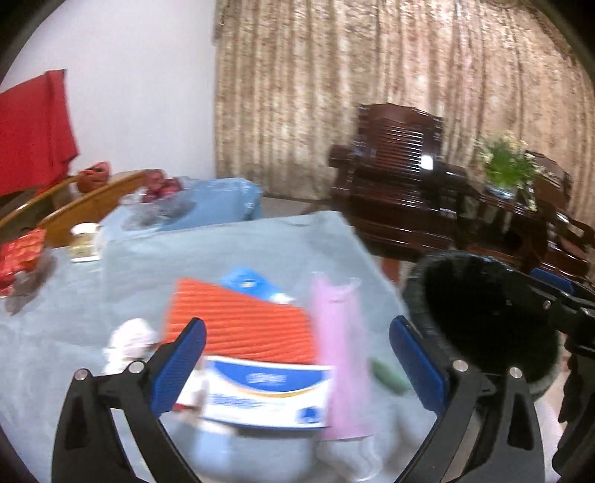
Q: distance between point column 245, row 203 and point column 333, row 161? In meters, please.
0.605
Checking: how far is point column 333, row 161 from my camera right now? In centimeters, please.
122.5
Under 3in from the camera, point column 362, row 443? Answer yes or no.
no
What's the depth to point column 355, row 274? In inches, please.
13.8
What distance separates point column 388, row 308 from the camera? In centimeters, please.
28.2
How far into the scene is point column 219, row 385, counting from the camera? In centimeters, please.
14.7
